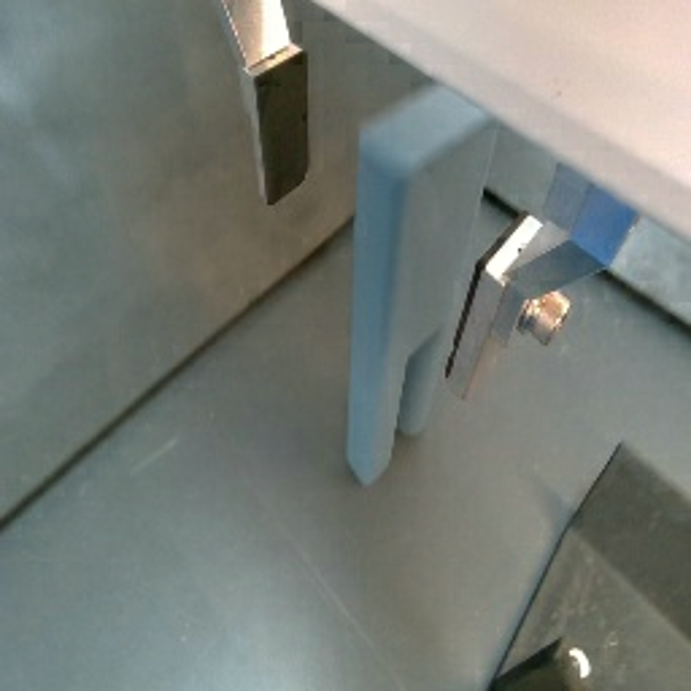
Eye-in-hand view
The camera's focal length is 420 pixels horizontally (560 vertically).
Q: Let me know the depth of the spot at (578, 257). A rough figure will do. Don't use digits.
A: nine centimetres
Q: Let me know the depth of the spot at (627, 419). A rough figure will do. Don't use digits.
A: twenty-five centimetres
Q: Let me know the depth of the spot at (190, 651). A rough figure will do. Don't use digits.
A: nineteen centimetres
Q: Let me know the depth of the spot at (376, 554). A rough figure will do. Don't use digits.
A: twenty-one centimetres
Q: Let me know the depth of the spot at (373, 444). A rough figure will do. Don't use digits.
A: twenty centimetres
